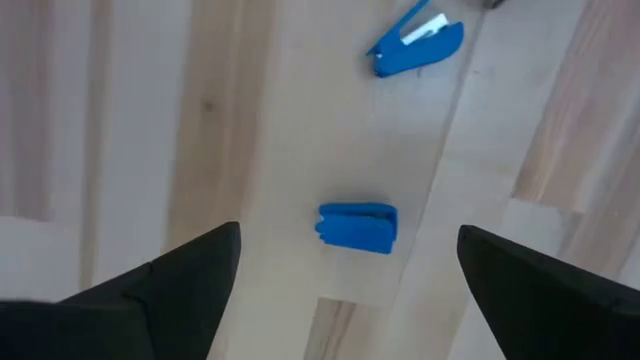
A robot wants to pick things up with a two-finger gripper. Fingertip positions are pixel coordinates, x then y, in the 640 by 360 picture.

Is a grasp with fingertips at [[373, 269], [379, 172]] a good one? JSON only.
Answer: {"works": true}

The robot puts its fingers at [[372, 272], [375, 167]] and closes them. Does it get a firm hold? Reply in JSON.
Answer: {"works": true}

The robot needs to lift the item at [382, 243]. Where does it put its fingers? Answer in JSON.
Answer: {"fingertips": [[354, 256], [357, 186]]}

